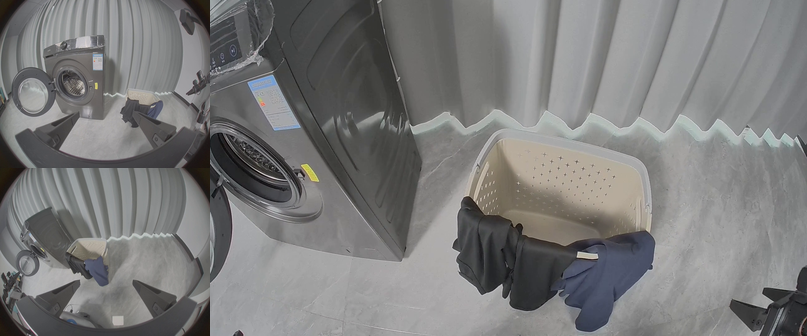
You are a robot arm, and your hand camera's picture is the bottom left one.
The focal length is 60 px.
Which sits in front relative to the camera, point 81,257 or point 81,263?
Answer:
point 81,263
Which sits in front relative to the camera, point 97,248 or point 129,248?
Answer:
point 97,248
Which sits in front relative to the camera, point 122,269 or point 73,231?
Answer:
point 122,269
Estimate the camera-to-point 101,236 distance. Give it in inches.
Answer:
41.1
